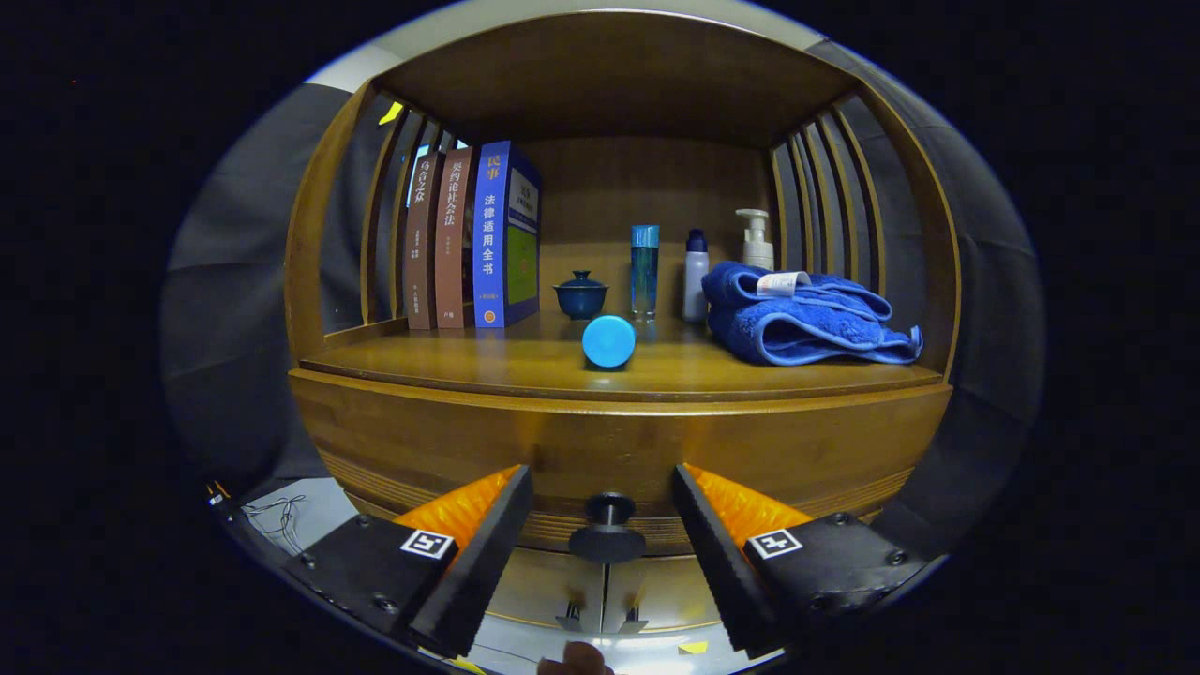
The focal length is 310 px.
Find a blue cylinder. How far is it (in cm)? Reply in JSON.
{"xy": [608, 340], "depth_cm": 18.3}
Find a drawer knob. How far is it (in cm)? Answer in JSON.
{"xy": [607, 534], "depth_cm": 10.9}
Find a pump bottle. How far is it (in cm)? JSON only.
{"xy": [757, 242], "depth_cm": 36.0}
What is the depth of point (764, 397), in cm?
14.2
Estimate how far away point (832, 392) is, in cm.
13.9
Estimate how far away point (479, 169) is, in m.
0.283
